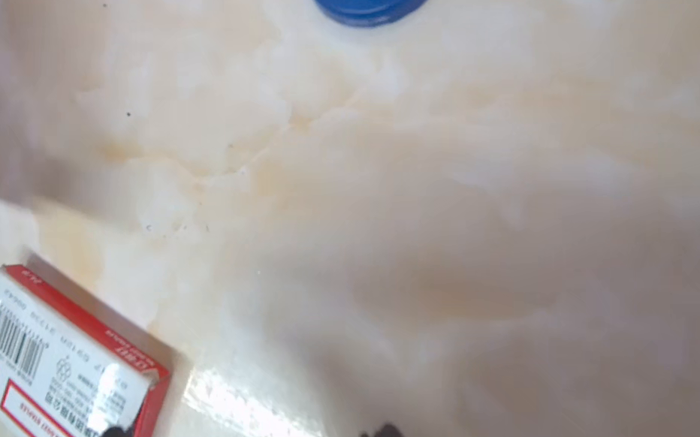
camera range to the spot at pixel x=695, y=405: 112 mm
the spot at pixel x=392, y=49 range from camera: 125 mm
sensor-to-spot at pixel x=552, y=215 distance: 117 mm
the spot at pixel x=671, y=206 camera distance: 112 mm
